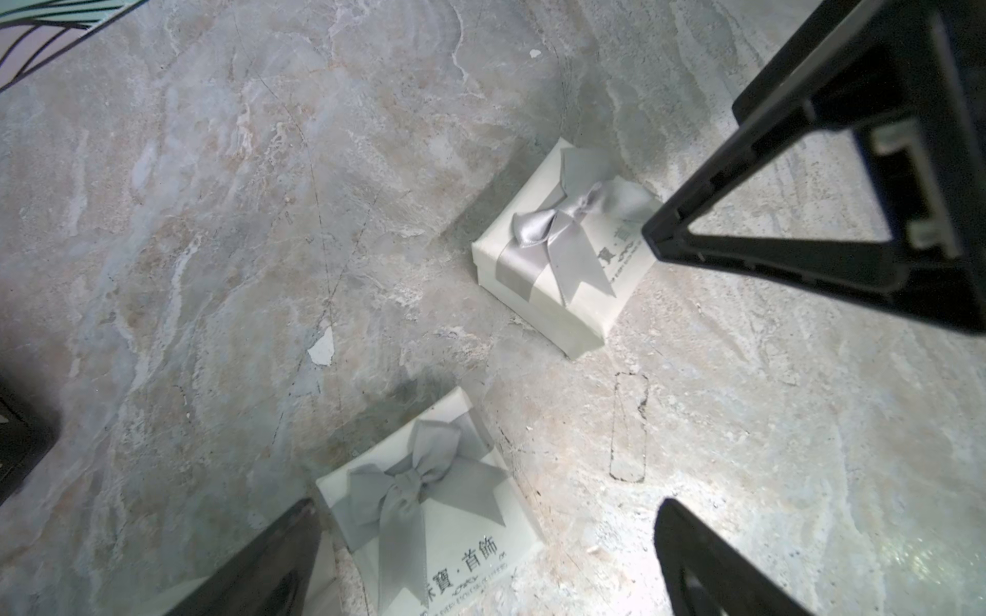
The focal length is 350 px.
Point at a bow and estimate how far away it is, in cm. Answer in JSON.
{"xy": [447, 478], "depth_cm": 14.8}
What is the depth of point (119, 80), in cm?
25.8
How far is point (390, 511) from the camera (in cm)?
14.5
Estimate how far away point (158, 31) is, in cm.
27.0
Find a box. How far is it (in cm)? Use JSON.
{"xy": [467, 550], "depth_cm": 14.3}
